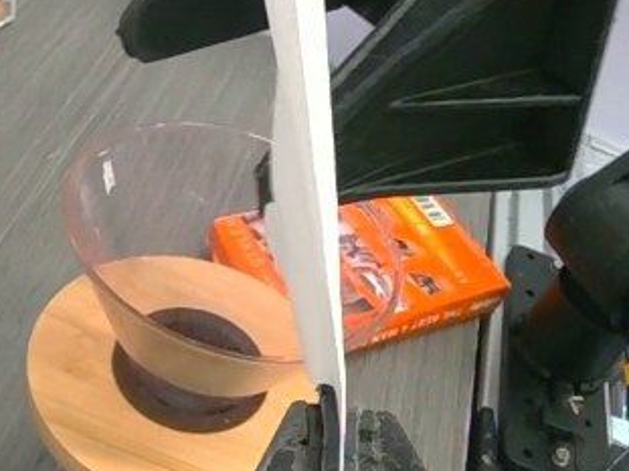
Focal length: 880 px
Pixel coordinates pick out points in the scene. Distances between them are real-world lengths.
Quick check: how far is the point at [158, 358] from the point at [170, 377]? Round it. Tell me briefly.
=> Around 1 centimetre.
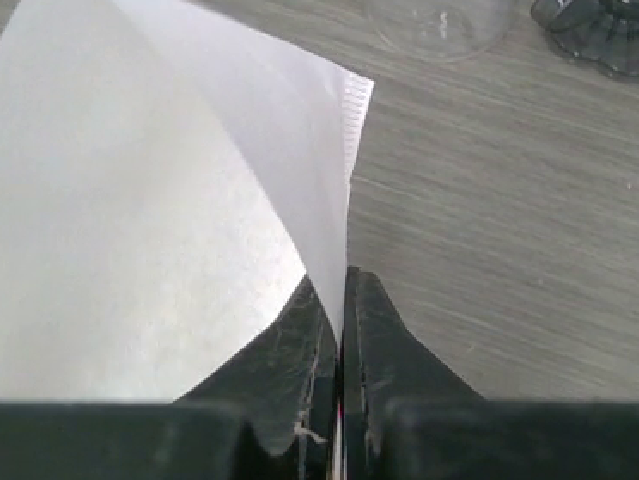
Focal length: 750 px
Quick check: how far is the point at [523, 307] from the point at [526, 229]? Round it. Tell me briefly.
=> Around 4 centimetres.
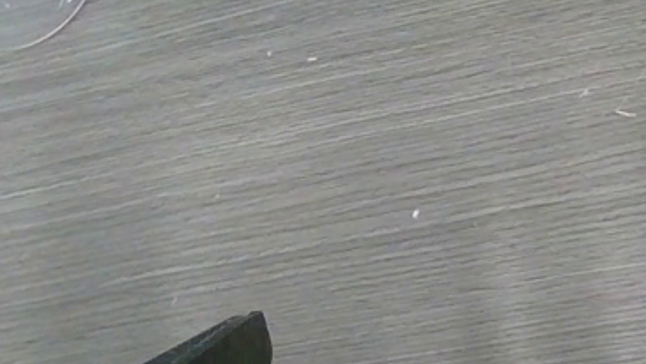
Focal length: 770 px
Quick check: how far is the point at [101, 340] from the point at [438, 248]? Round it. Tell me briefly.
=> Around 16 centimetres.
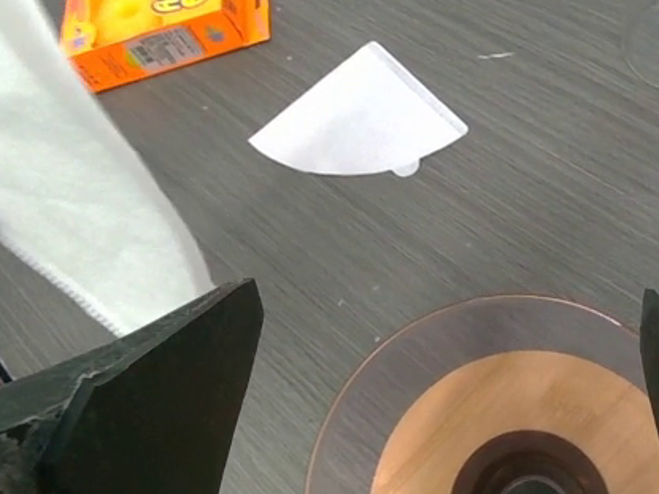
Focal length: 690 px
Quick check: how far is the point at [432, 177] from the point at [415, 119]? Round it. Tell me briefly.
=> Around 5 centimetres.
